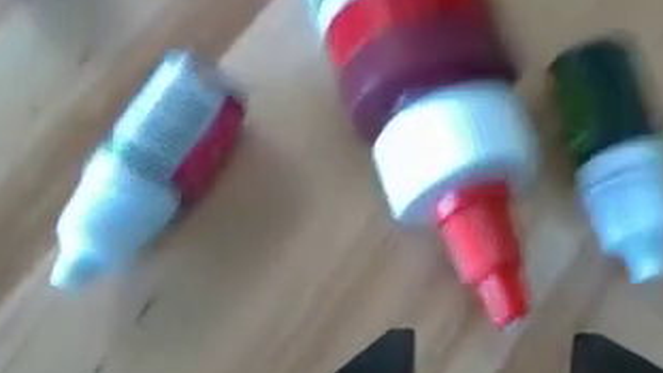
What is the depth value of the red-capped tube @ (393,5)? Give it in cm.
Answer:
In camera coordinates, the red-capped tube @ (393,5) has a depth of 12.9 cm.
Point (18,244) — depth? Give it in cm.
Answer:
From where the picture was taken, point (18,244) is about 15.3 cm away.
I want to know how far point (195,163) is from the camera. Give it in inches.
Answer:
Seen from the camera, point (195,163) lies at a depth of 5.8 in.
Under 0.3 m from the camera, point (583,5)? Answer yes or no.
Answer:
Yes.
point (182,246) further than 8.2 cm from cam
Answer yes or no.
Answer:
Yes.
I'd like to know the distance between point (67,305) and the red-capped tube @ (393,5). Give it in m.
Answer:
The estimated distance from the red-capped tube @ (393,5) to point (67,305) is 0.088 m.
